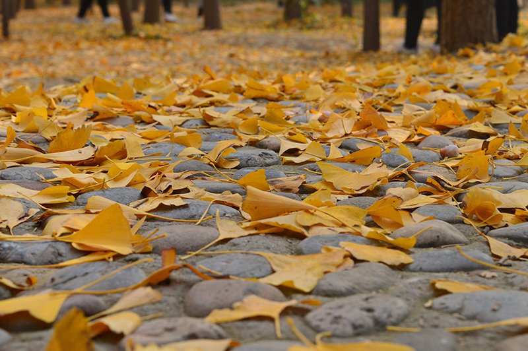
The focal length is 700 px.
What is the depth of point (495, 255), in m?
0.521
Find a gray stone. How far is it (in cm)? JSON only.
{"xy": [357, 315], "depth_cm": 42.8}
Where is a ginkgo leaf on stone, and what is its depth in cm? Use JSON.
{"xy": [255, 311], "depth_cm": 43.2}
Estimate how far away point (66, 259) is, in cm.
50.9
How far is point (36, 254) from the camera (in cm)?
51.2
